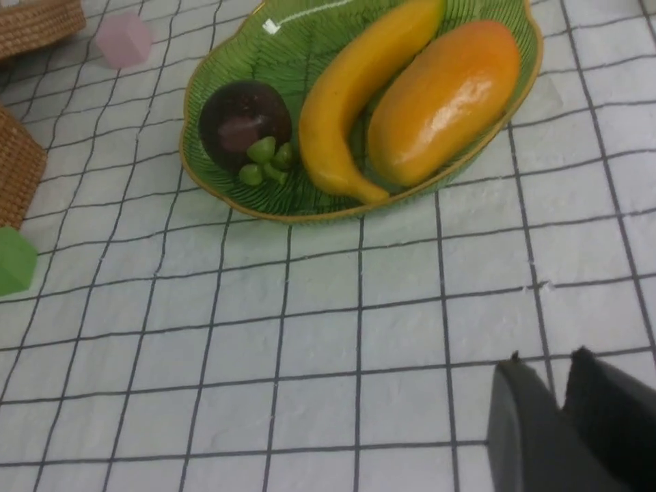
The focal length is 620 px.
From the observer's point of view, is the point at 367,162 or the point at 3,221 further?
the point at 3,221

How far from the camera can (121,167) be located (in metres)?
0.510

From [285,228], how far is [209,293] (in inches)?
2.61

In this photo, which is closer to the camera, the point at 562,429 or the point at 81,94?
the point at 562,429

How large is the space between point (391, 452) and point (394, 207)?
0.509ft

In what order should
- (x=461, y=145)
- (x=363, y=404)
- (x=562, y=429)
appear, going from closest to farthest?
(x=562, y=429) → (x=363, y=404) → (x=461, y=145)

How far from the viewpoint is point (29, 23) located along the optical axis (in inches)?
21.52

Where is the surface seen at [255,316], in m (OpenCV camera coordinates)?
(-0.045, 0.044, 0.380)

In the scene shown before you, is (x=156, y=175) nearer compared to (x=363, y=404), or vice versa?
(x=363, y=404)

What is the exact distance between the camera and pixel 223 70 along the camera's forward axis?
1.612 ft

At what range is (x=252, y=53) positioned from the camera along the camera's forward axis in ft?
1.648

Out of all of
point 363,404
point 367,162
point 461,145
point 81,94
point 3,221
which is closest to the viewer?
point 363,404

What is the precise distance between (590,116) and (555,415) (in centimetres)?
34.3

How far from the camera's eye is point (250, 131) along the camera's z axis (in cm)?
39.8

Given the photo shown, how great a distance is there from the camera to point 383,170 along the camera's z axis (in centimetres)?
37.4

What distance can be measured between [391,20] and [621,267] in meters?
0.234

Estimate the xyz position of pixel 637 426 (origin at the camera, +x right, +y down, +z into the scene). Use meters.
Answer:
(0.043, 0.025, 0.088)

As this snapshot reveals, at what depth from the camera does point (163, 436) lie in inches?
13.81

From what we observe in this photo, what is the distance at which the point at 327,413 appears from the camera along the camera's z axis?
0.330 m

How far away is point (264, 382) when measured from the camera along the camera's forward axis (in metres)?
0.352

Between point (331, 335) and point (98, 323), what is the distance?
0.552 ft

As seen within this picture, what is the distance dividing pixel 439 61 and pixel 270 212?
14.2cm

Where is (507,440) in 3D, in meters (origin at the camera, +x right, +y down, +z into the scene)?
(0.026, 0.028, 0.090)
